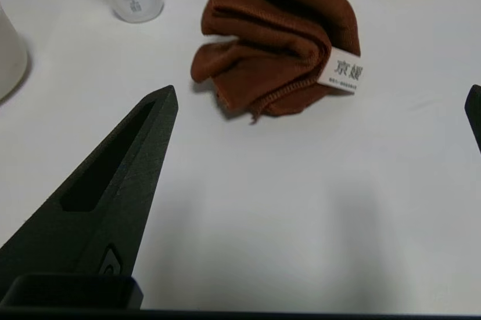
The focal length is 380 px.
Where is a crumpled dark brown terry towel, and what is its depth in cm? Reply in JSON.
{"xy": [276, 36], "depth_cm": 24.9}
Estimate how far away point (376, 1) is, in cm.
37.9
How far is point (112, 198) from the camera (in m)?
0.081
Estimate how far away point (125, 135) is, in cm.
10.1
